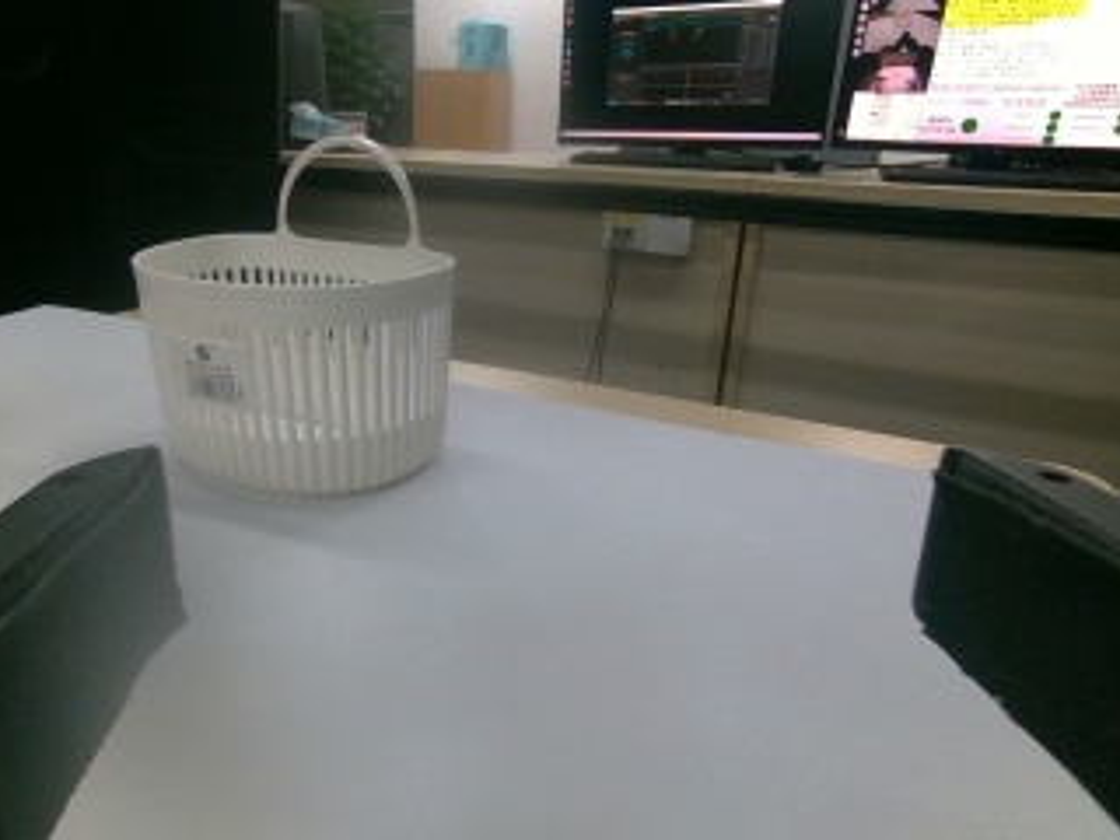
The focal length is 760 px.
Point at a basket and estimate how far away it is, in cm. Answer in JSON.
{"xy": [299, 323], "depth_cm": 31.6}
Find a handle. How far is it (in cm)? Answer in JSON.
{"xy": [323, 145], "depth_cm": 39.7}
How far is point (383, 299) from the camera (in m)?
0.323
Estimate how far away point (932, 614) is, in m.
0.085
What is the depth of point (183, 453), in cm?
37.3
